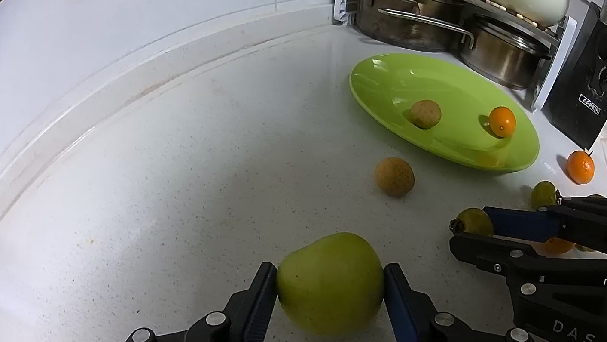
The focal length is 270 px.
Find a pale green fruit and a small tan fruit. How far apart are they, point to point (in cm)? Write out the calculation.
Pale green fruit: at (328, 281), depth ~ 9.5 cm
Small tan fruit: at (393, 174), depth ~ 17.0 cm
Offset across the image ~ 6.3 cm
Depth offset = 17.0 - 9.5 = 7.5 cm
Total distance = sqrt(offset across the image**2 + depth offset**2) = sqrt(6.3**2 + 7.5**2) = 9.8 cm
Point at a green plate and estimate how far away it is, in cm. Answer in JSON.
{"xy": [388, 83], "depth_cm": 27.5}
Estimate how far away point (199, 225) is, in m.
0.162
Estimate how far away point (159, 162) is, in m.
0.195
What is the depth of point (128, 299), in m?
0.124
